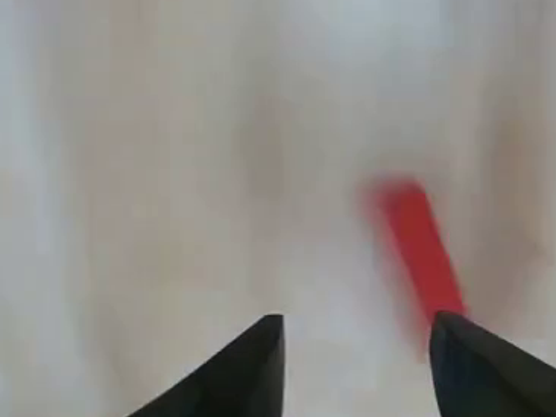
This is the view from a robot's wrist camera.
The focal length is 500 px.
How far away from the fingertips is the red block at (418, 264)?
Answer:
0.098 m in a straight line.
